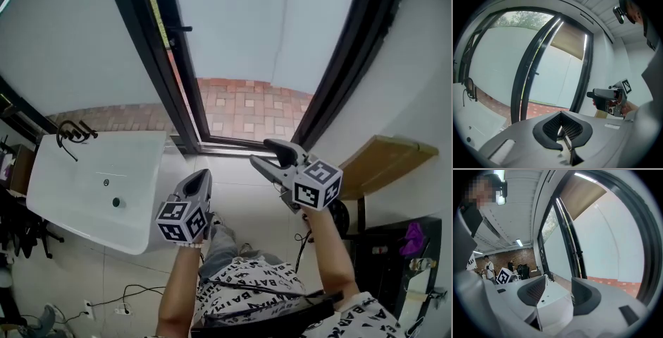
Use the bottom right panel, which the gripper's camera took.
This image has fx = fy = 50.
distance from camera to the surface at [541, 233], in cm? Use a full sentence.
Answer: The surface at [541, 233] lies at roughly 204.1 centimeters from the camera.
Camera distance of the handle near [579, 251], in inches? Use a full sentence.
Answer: Seen from the camera, the handle near [579, 251] lies at a depth of 24.0 inches.
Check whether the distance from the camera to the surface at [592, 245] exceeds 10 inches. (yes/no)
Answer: Yes.
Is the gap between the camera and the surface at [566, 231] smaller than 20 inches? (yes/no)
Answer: No.
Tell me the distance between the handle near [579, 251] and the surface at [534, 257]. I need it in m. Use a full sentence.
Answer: The distance of the handle near [579, 251] from the surface at [534, 257] is about 3.782 meters.
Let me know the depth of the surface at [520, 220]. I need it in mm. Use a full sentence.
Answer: The camera sees the surface at [520, 220] at a depth of 1305 millimeters.
